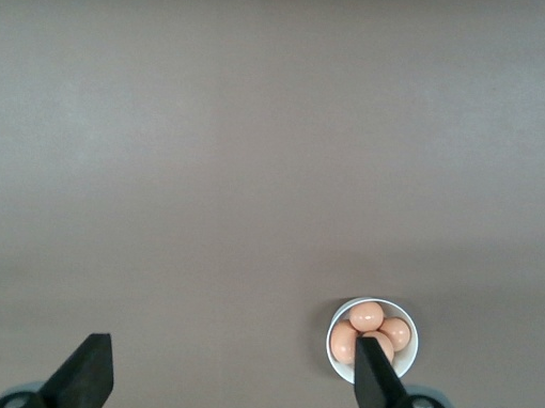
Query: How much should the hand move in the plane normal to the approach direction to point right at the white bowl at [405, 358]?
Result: right 7.7in / down 7.5in
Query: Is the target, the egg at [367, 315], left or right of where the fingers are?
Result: right
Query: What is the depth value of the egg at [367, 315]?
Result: 20.6in
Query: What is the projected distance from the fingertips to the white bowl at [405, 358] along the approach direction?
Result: 13.4in
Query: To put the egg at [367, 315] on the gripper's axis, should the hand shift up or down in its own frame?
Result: down
